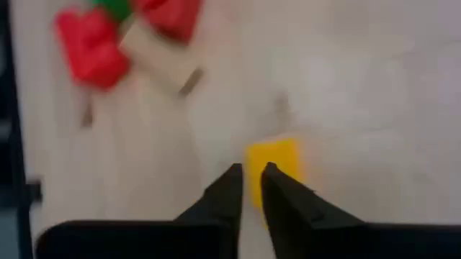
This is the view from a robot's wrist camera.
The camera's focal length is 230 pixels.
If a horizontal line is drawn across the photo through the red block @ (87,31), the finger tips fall below it.
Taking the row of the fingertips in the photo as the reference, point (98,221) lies below it.
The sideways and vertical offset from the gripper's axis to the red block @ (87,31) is 12.7 centimeters left and 6.5 centimeters up.
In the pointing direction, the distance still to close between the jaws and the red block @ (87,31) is 10.5 centimeters.
